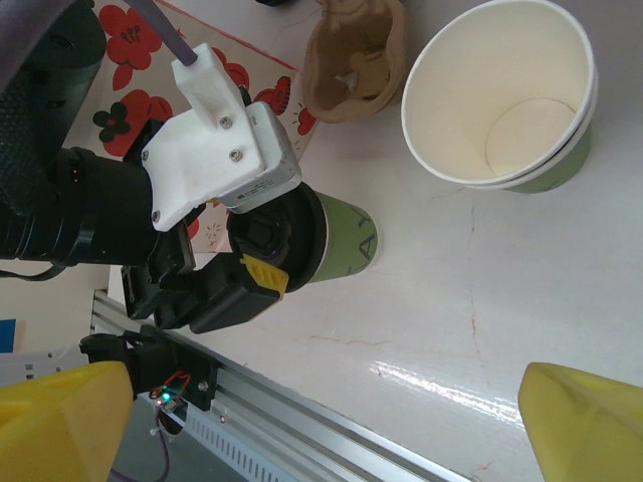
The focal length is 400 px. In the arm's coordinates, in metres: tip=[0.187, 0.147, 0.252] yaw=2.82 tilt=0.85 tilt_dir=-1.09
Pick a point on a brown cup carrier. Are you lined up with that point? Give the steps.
Brown cup carrier: at (356, 54)
Spot straight below the gripper: (537, 310)
Error right in the image ≈ -0.148 m
Error up in the image ≈ 0.238 m
Image right, in the arm's axes = (cos(yaw), sin(yaw)) = (cos(2.82), sin(2.82)) = (-0.949, 0.316)
Image up, in the arm's axes = (-sin(yaw), cos(yaw)) = (-0.316, -0.949)
Move = error right · image right + error up · image up = -0.148 · (-0.949, 0.316) + 0.238 · (-0.316, -0.949) = (0.065, -0.273) m
Target = tip + move = (0.187, 0.147) + (0.065, -0.273) = (0.252, -0.126) m
Distance to move = √(0.065² + (-0.273)²) = 0.281 m
Lined up (within 0.02 m)? 0.281 ≥ 0.02, so no
